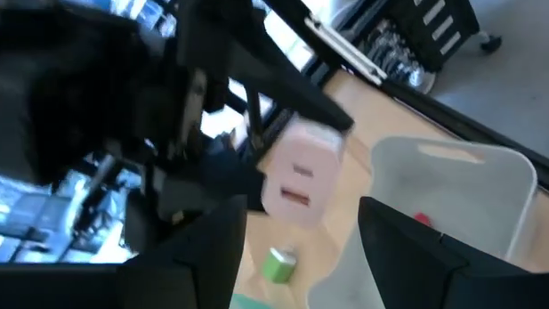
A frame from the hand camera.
**Straight-line distance, the block at (301, 174) to the pale tray at (450, 195)?**
Around 25.6 centimetres.

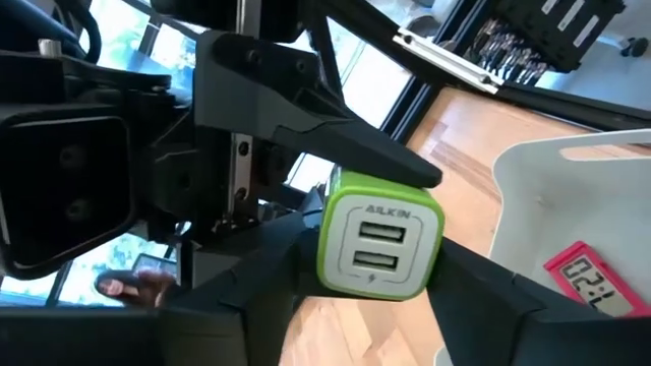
**Straight-line distance, the green block at (378, 247) to pixel (32, 255)?**
Around 10.3 centimetres.

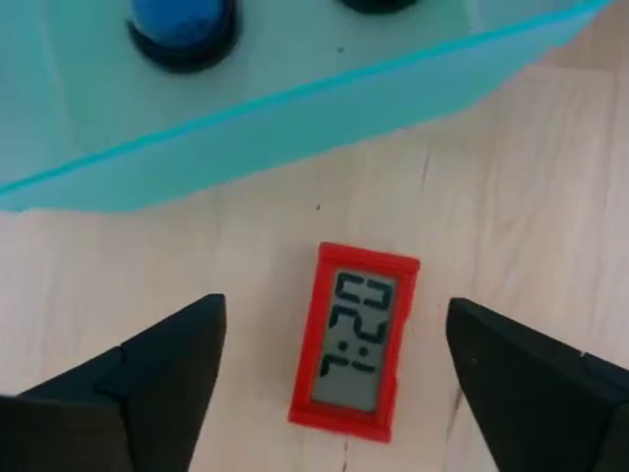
**Straight-line distance, pixel (332, 125) to the mint tray at (264, 106)?**
Around 3.6 centimetres.

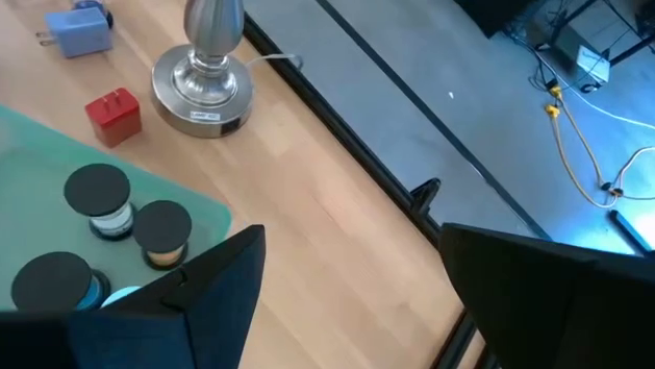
**Straight-line distance, the blue block at (78, 33) to the small red block at (112, 115)?**
Around 12.5 centimetres.

